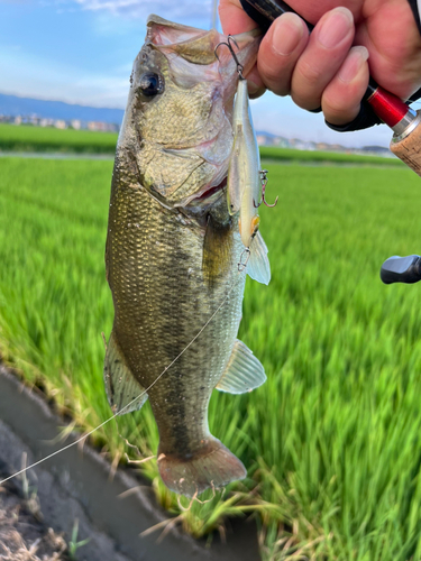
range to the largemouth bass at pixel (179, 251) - 263 millimeters.
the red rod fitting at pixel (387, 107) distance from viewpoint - 285 millimeters.
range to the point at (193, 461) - 307 millimeters.
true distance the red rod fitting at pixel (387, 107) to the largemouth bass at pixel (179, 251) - 129 millimeters.
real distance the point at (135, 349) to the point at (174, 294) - 34 millimeters.
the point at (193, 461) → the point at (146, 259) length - 118 millimeters.
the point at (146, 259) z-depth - 263 millimeters.
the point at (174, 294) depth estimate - 269 millimeters.
